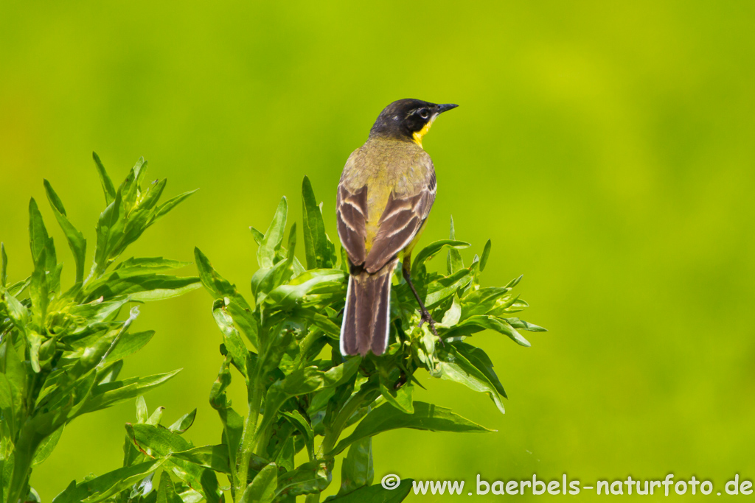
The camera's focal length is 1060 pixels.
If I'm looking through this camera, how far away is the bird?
About 64.9 cm.
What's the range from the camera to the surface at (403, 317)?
About 49.5 cm.
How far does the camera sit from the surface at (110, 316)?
About 48.1 cm.
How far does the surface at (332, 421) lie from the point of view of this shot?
About 47.4 cm.
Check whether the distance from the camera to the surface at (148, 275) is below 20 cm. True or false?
False.
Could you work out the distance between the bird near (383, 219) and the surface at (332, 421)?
About 20.1 cm.
